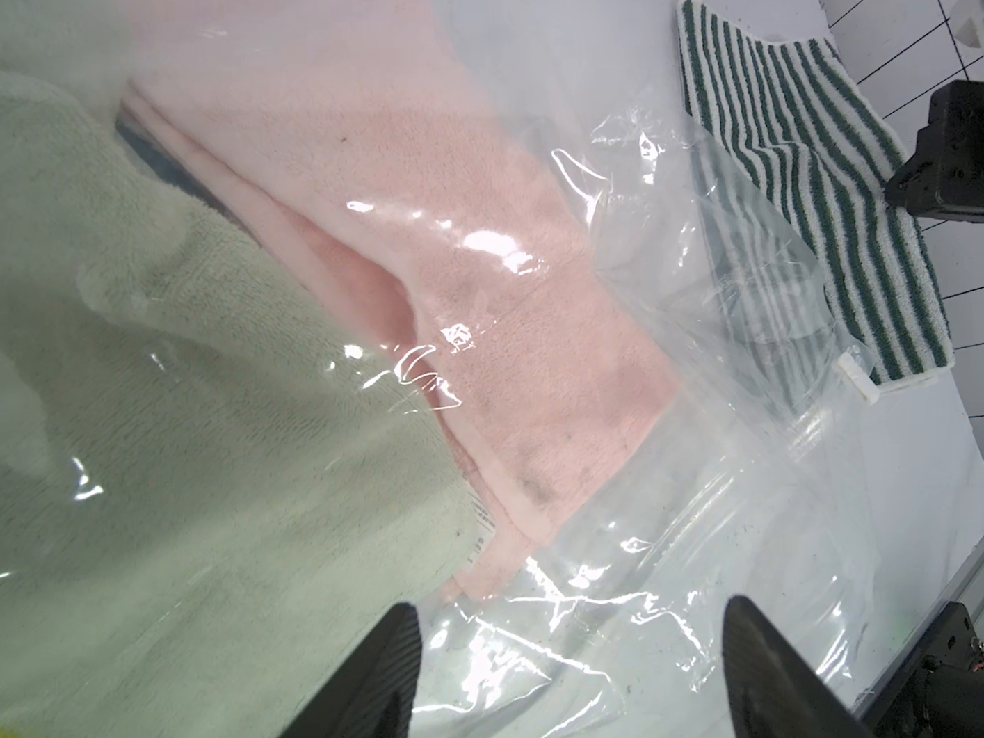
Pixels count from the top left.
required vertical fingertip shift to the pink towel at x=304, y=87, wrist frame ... up 9.2 centimetres
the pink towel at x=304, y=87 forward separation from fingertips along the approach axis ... 18.3 centimetres
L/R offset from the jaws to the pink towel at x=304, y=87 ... left 11.3 centimetres
